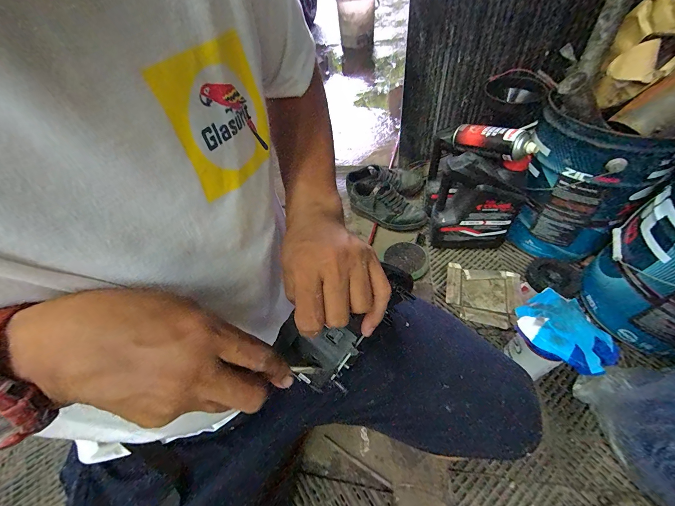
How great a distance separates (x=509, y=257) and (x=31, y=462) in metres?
1.253

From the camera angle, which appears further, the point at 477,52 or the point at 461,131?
the point at 477,52

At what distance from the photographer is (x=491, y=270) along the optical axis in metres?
0.819

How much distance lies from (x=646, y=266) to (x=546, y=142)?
31.7 cm

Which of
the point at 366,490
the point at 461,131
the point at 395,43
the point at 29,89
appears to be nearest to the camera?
the point at 29,89

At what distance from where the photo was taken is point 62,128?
0.142 meters

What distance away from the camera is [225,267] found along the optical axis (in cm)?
26.8

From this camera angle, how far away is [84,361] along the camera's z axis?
0.546 feet

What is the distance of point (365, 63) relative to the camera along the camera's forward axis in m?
2.062

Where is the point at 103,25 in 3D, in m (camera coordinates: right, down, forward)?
(-0.115, -0.112, 0.144)

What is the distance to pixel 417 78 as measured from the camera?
880 millimetres

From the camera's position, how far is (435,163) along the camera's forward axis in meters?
0.900

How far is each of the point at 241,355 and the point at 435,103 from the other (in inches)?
38.82

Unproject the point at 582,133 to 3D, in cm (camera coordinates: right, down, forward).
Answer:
(49.0, -24.0, 58.5)

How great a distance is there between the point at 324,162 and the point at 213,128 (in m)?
0.151

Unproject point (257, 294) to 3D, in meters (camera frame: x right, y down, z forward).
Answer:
(-0.083, 0.044, 0.307)

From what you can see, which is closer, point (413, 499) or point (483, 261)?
point (413, 499)

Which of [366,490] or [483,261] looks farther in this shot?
[483,261]

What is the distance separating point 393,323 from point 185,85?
13.05 inches

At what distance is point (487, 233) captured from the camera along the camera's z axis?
80.1 cm

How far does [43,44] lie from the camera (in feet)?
0.416

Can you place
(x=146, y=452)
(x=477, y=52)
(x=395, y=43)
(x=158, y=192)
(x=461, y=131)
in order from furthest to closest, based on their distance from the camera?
(x=395, y=43)
(x=477, y=52)
(x=461, y=131)
(x=146, y=452)
(x=158, y=192)

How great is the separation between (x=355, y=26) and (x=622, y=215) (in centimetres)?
205.4
